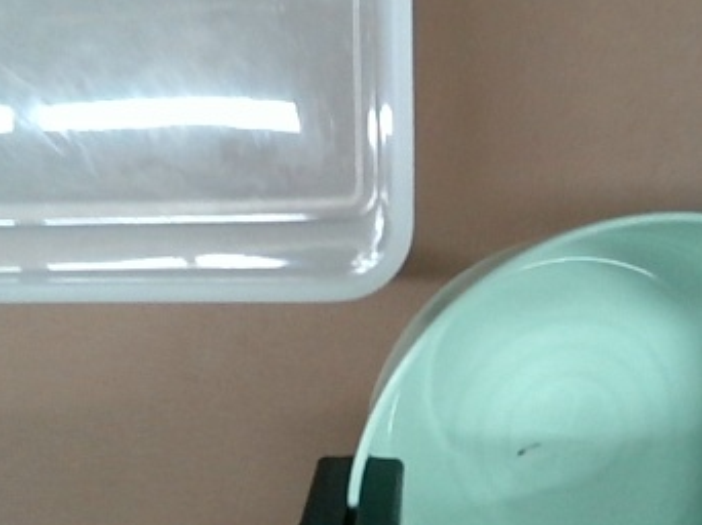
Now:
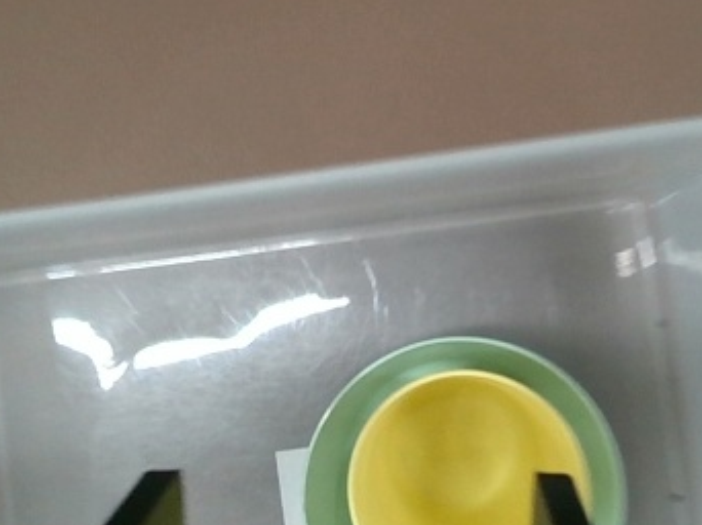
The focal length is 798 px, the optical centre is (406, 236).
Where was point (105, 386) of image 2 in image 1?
out of view
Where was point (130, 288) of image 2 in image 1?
out of view
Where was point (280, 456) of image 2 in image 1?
out of view
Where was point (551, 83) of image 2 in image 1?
out of view
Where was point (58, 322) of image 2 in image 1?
out of view
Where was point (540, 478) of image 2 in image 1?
on the gripper
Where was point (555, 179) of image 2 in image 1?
out of view
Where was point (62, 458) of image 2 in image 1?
out of view
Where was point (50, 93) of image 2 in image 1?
out of view
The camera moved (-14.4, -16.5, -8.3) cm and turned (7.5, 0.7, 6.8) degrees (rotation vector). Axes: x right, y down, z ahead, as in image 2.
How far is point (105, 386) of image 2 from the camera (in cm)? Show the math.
Match in image 1: out of view, so can't triangulate
Depth ≈ 34.0 cm
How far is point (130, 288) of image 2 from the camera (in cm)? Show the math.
Match in image 1: out of view, so can't triangulate
Depth ≈ 34.3 cm
